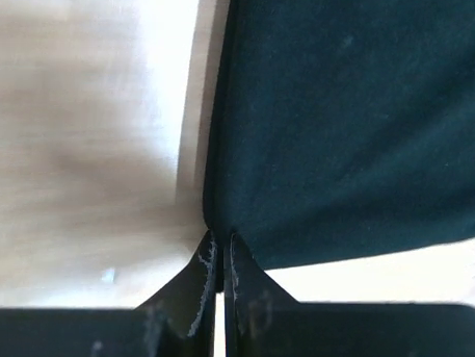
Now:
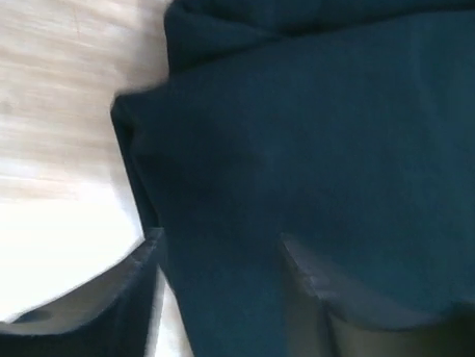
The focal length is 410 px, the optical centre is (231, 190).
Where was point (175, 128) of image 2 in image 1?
out of view
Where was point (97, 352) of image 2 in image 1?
on the gripper
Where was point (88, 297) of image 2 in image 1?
on the gripper
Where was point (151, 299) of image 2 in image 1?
on the gripper
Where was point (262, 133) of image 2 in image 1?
out of view
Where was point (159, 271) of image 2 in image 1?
on the gripper
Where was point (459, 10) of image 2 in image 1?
out of view
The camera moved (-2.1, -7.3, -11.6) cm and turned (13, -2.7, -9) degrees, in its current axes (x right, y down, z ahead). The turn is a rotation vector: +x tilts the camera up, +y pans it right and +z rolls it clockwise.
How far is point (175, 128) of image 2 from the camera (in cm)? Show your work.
In image 1: out of view, so can't triangulate
Depth by eye ≈ 17.1 cm
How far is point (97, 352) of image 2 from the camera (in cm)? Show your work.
In image 1: it moves with the camera, so can't triangulate
Depth by eye ≈ 6.9 cm
